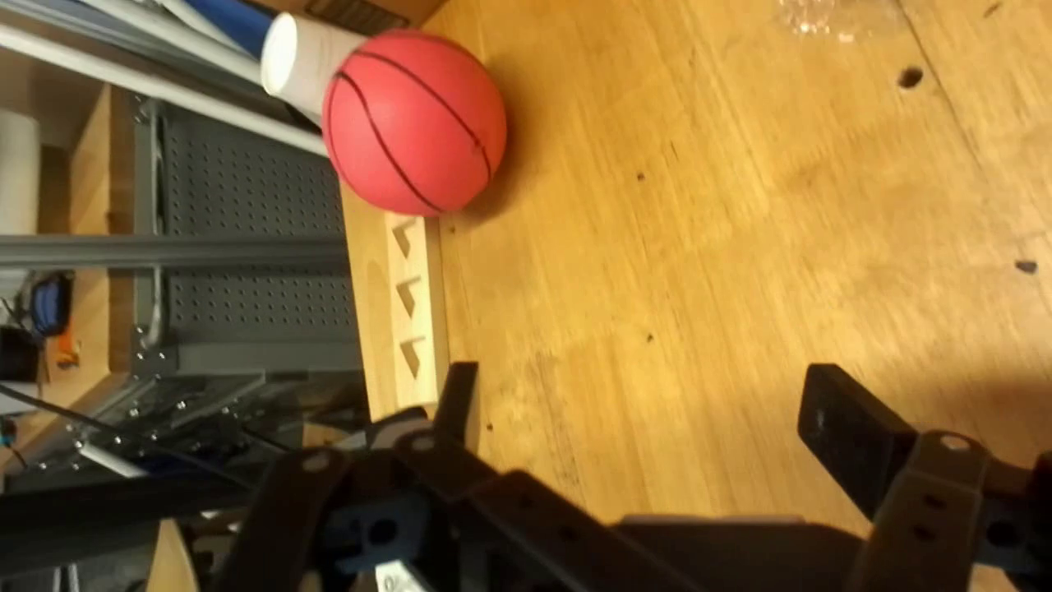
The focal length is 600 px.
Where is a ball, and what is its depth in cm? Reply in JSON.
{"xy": [414, 124], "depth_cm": 34.8}
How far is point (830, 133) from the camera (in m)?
0.272
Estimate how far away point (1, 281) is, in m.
1.189
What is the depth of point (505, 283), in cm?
41.5
